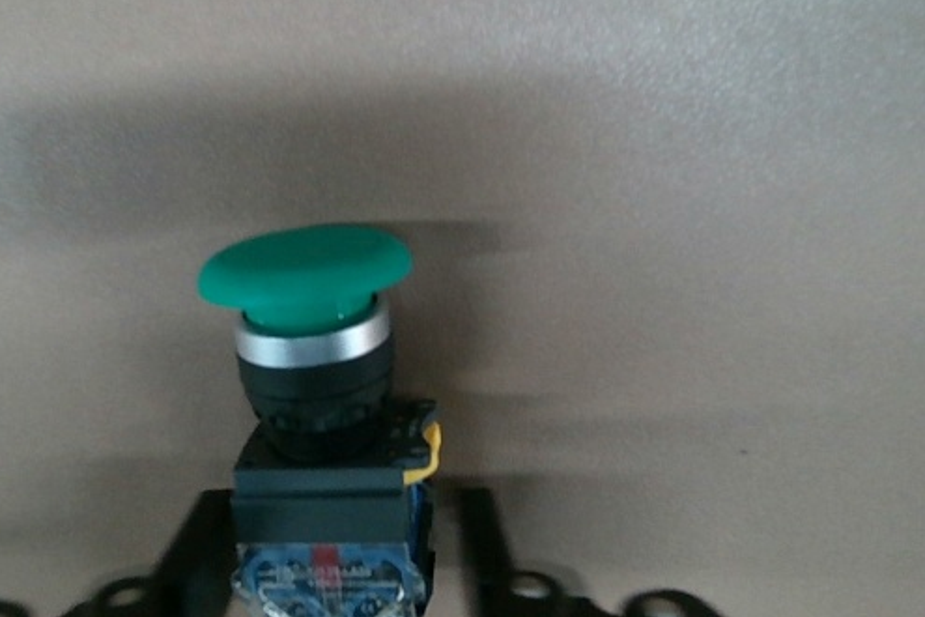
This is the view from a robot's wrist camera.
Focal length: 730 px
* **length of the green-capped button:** 4 cm
